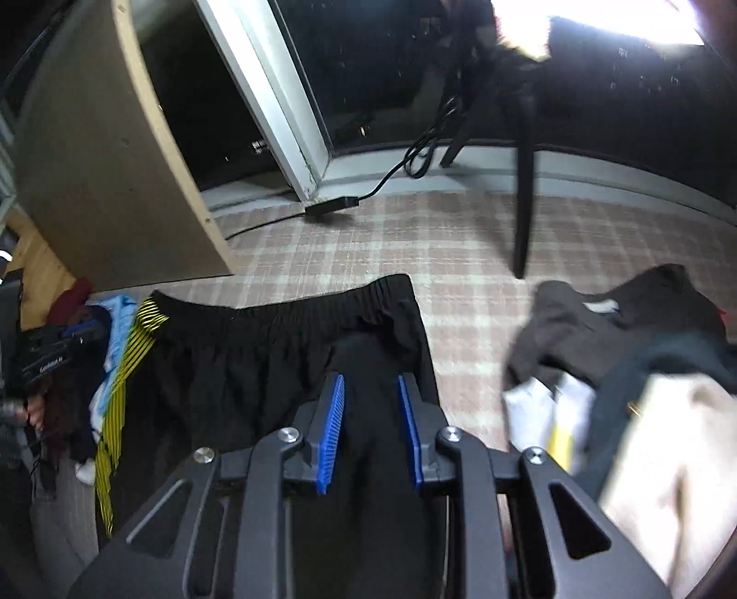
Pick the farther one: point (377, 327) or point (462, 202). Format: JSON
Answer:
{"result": "point (462, 202)"}
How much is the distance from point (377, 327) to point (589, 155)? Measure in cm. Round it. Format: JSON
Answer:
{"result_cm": 40}
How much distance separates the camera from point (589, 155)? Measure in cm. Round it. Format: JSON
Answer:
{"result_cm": 28}
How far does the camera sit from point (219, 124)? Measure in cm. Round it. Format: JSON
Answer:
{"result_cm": 31}
